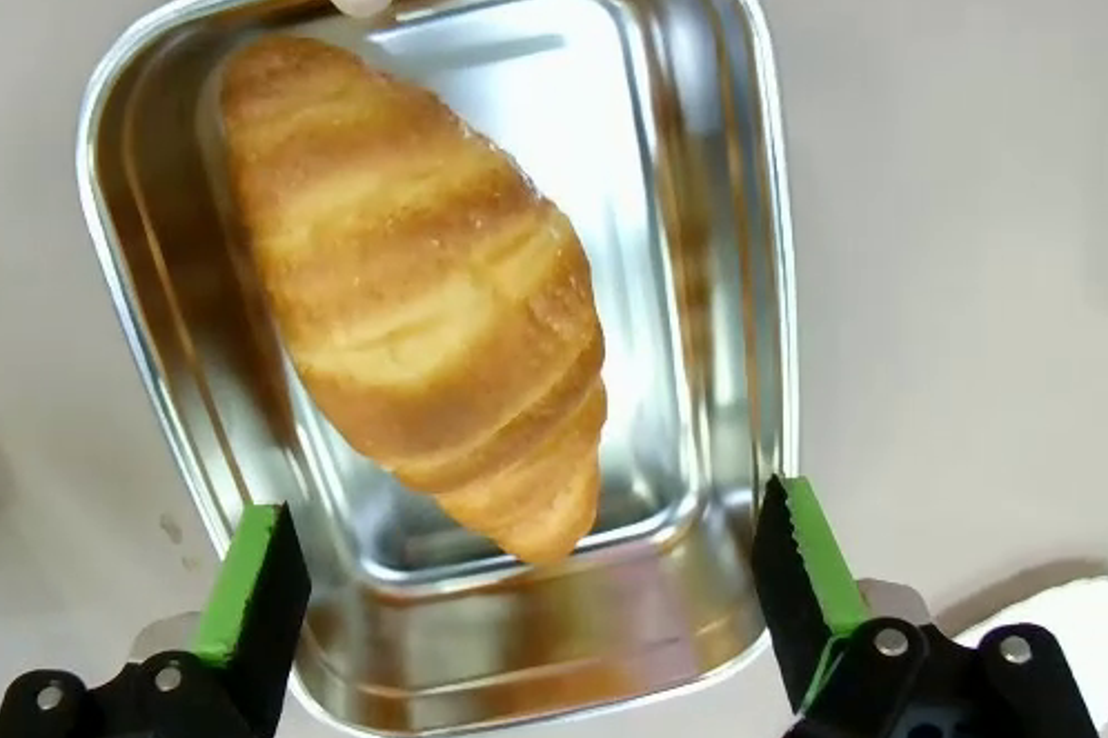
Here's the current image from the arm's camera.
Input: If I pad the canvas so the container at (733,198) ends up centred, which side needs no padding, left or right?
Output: Left.
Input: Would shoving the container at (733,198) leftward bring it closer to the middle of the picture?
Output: Yes.
